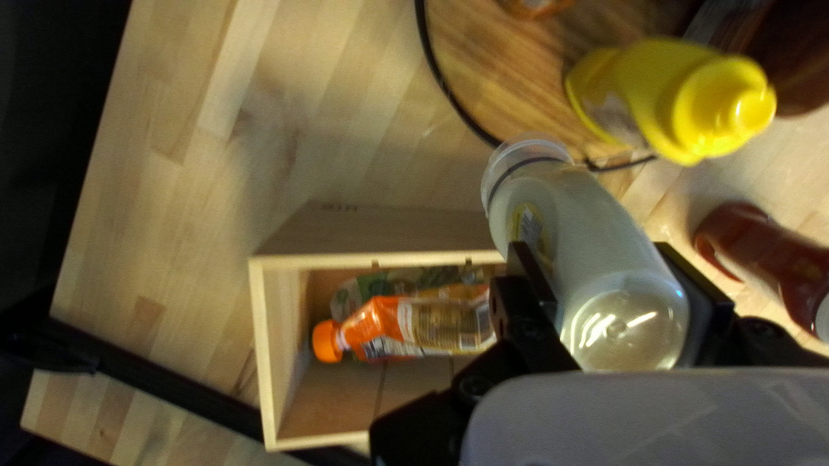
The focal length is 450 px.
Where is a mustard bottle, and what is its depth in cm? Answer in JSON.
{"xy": [672, 97], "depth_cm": 20.2}
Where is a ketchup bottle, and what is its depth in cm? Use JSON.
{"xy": [761, 253], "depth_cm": 30.9}
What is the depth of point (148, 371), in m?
0.45
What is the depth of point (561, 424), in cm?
7.2
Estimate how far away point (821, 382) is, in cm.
7.9
